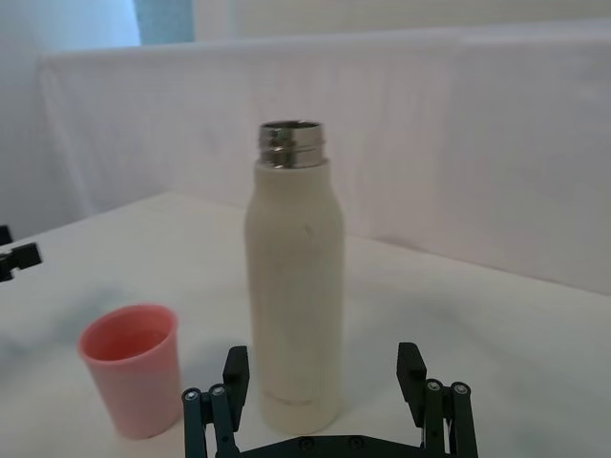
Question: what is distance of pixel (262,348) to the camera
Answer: 10.4 in.

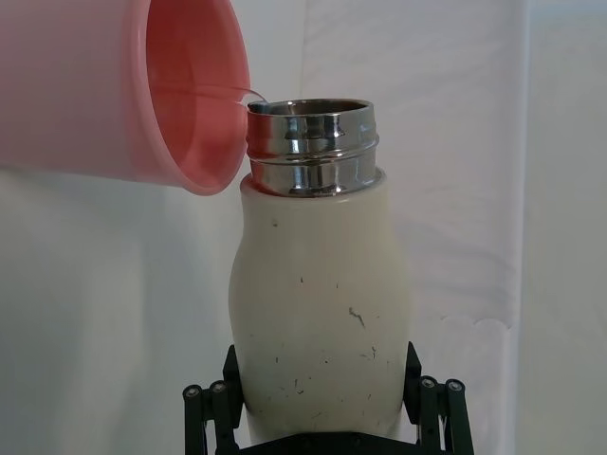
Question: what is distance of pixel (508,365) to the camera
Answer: 17.5 in.

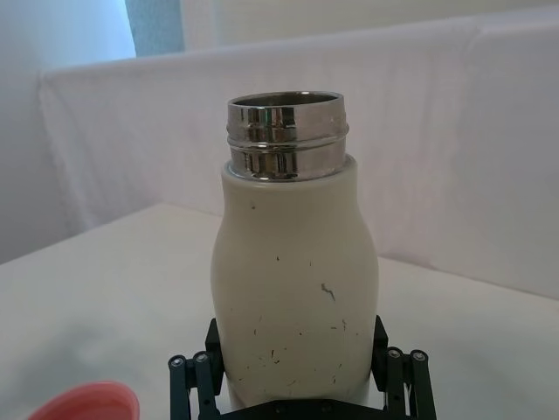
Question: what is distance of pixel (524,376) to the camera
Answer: 11.7 in.

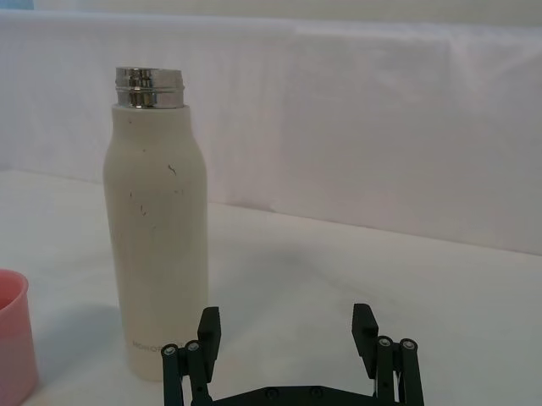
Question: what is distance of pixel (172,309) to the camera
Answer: 9.2 in.

